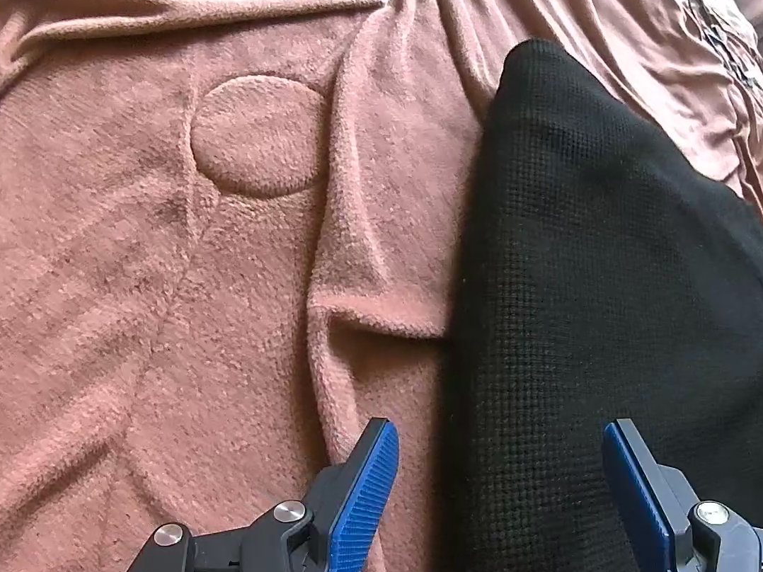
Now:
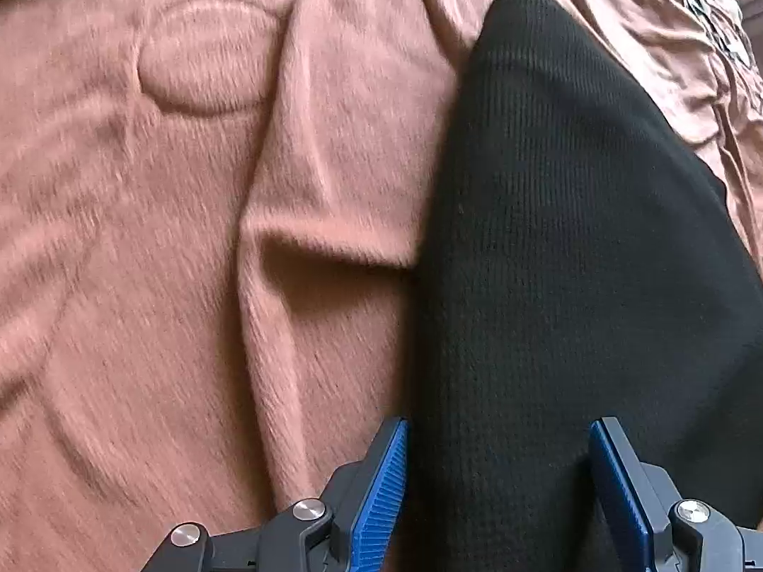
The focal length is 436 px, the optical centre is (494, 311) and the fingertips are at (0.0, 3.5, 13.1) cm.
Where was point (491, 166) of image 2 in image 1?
[510, 217]
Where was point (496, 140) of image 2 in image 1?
[514, 193]
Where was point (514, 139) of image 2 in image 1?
[530, 190]
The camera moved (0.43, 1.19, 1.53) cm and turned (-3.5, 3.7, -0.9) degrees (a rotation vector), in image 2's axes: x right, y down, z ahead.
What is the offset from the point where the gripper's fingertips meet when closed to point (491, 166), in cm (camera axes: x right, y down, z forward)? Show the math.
In image 1: (510, 217)
Lens distortion: too large to triangulate
Depth ≈ 13.6 cm
Right of the camera ≈ -0.1 cm
Down from the camera ≈ -4.7 cm
Offset = (right, down, depth) - fingertips = (-0.1, -4.7, 13.6) - (0.0, 3.5, 13.1) = (-0.1, -8.2, 0.5) cm
Between the fingers? no
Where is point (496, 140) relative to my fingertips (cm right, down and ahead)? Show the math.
In image 1: (514, 193)
Lens distortion: too large to triangulate
Depth ≈ 14.0 cm
Right of the camera ≈ 0.1 cm
Down from the camera ≈ -5.8 cm
Offset = (right, down, depth) - fingertips = (0.1, -5.8, 14.0) - (0.0, 3.5, 13.1) = (0.1, -9.3, 0.9) cm
Between the fingers? no
